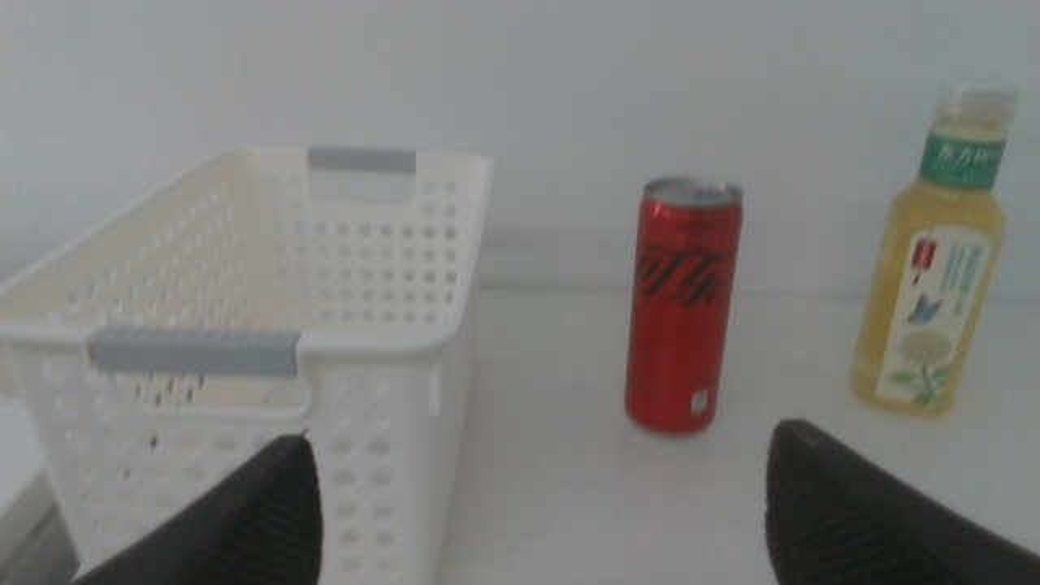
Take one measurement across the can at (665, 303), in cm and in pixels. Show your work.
Real size ≈ 5.3 cm
Endpoints: (632, 299), (727, 312)
Size in the image = sqrt((727 - 632)^2 + (312 - 299)^2) = 96 px
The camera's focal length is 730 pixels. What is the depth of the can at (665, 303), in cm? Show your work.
Depth = focal length * real size / size in the image = 730 * 5.3 / 96 = 40.3 cm
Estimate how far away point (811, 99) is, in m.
0.570
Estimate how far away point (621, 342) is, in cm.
56.3
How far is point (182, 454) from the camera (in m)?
0.272
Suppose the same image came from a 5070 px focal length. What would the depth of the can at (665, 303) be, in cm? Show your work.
Depth = focal length * real size / size in the image = 5070 * 5.3 / 96 = 279.9 cm
